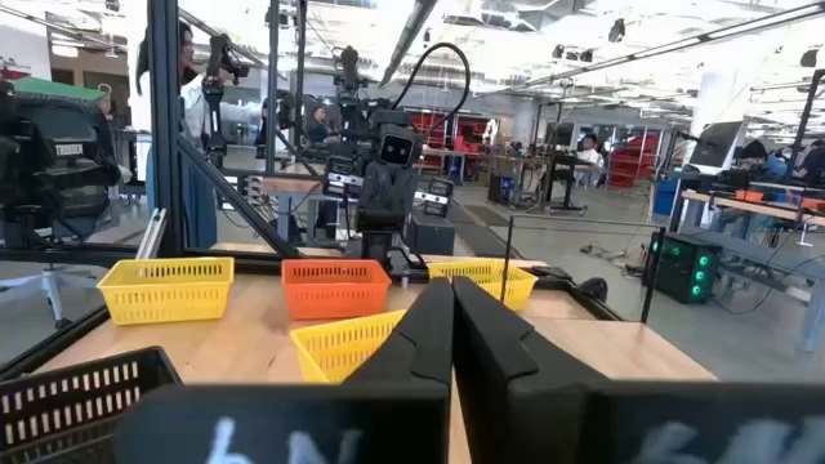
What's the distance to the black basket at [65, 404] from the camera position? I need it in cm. 34.8 cm
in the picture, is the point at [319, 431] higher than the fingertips No
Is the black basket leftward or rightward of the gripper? Left
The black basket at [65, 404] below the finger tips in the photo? Yes
